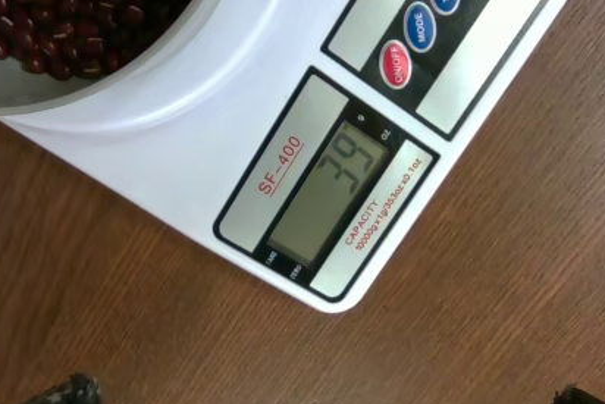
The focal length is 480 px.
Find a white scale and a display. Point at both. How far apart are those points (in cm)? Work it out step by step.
White scale: at (282, 137), depth ≈ 16.5 cm
Display: at (348, 165), depth ≈ 17.0 cm
Difference in the image plane ≈ 2.5 cm
Depth difference = 17.0 − 16.5 = 0.5 cm
Total distance = √(difference in the image plane² + depth difference²) = √(2.5² + 0.5²) = 2.5 cm
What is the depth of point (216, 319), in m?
0.202
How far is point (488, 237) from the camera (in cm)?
19.4
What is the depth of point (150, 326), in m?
0.203
